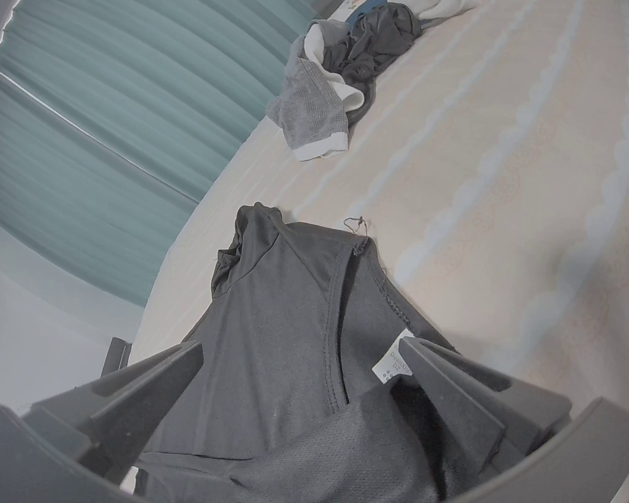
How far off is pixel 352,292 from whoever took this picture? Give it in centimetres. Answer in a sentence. Measured from the camera, pixel 352,292 is 15.5 cm away.
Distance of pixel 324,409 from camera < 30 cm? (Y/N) Y
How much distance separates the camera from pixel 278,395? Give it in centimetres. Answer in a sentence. In camera coordinates, pixel 278,395 has a depth of 15.1 cm.
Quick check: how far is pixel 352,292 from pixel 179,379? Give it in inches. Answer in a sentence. Pixel 179,379 lies at a distance from pixel 352,292 of about 4.7 in.
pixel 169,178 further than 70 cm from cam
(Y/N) Y
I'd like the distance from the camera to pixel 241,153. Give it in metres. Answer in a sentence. The depth of pixel 241,153 is 0.897 m.
